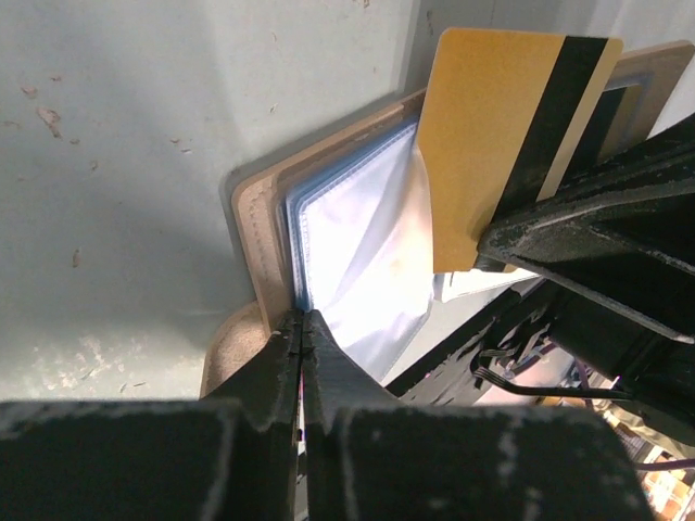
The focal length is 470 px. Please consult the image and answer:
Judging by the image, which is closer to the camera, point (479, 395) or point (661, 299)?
point (661, 299)

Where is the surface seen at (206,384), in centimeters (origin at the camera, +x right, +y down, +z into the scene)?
(-4.3, 3.8, 13.8)

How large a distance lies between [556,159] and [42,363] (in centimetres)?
15.6

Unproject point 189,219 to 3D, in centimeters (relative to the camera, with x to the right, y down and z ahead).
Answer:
(-3.7, -0.9, 10.6)

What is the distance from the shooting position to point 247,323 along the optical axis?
137mm

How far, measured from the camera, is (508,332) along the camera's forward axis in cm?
33.3

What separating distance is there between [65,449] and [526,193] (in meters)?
0.16

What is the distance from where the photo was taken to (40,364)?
0.10 metres

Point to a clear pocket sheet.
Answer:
(364,249)

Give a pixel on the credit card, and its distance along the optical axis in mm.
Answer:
(483, 141), 147 mm

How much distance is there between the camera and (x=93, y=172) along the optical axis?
0.278 feet

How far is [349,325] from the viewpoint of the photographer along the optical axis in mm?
167

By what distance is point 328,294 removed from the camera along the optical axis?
0.15m

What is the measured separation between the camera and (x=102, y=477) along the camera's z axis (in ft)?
0.10

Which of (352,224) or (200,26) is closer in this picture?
(200,26)

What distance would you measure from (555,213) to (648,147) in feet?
0.12

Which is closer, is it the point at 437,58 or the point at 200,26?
the point at 200,26

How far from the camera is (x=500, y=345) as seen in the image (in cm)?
33.6

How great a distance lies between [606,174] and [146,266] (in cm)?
14.8
